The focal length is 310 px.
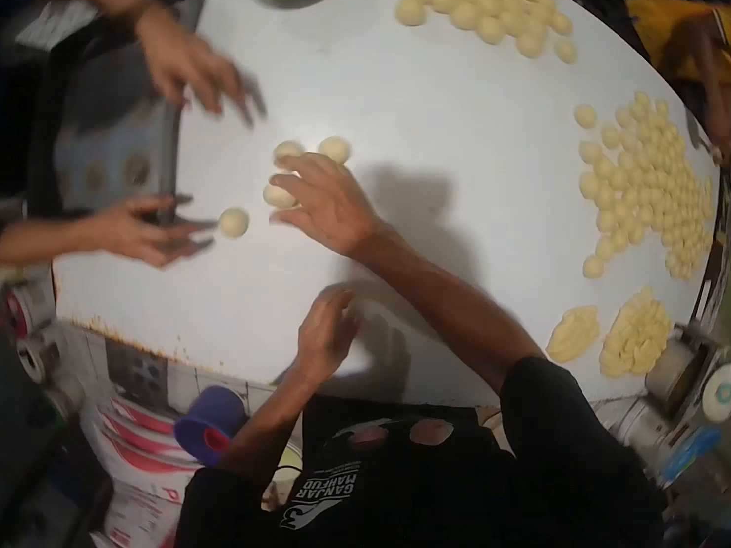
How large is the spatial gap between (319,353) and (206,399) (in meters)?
1.338

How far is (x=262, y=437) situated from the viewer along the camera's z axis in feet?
1.187

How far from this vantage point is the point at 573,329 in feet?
1.793

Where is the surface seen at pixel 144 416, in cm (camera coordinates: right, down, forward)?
(-126.9, 80.2, 125.0)

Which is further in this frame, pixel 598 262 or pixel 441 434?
pixel 598 262

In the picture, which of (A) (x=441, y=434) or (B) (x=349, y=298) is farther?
(B) (x=349, y=298)

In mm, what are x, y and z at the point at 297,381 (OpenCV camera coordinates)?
(-104, 163, 434)

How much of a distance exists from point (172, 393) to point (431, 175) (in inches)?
68.10

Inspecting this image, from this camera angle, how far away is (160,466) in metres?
0.861

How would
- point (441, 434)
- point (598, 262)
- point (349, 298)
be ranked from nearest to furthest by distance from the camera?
1. point (441, 434)
2. point (349, 298)
3. point (598, 262)

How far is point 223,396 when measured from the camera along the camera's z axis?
141.6cm

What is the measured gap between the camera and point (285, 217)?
37.7 centimetres

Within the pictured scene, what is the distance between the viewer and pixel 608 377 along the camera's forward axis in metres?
0.629

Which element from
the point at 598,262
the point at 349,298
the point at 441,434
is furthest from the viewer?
the point at 598,262

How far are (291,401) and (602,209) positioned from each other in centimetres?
69.1

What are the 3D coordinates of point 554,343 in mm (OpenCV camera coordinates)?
(415, 153, 563)

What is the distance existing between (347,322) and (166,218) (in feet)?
1.107

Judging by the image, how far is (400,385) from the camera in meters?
0.570

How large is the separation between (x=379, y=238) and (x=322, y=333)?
163 mm

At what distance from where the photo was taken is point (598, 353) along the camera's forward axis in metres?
0.606

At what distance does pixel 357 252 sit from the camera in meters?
0.357

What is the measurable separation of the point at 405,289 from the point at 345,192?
0.441 feet
